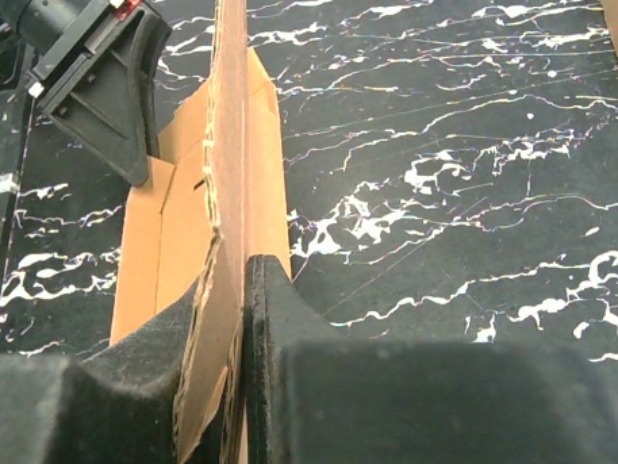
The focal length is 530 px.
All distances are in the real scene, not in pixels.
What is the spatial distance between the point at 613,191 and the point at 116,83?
342 mm

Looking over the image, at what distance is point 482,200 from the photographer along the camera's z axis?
14.75 inches

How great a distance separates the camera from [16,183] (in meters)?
0.44

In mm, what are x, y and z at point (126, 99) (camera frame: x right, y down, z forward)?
(-126, -91, 354)

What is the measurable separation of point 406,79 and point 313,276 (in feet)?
0.63

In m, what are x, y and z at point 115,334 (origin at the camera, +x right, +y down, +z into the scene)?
(-0.122, 0.065, 0.331)

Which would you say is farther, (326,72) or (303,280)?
(326,72)

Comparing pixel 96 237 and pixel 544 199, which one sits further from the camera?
pixel 96 237

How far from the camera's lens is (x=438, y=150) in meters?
0.40

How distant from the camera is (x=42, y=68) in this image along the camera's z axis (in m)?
0.33

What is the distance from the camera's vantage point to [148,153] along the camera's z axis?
397 mm

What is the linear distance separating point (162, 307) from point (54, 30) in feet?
0.65

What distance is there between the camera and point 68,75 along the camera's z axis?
0.33m

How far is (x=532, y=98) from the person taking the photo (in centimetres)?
41.5

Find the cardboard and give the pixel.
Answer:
[231,83]

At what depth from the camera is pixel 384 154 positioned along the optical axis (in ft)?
1.32

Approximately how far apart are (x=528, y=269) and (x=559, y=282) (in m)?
0.02
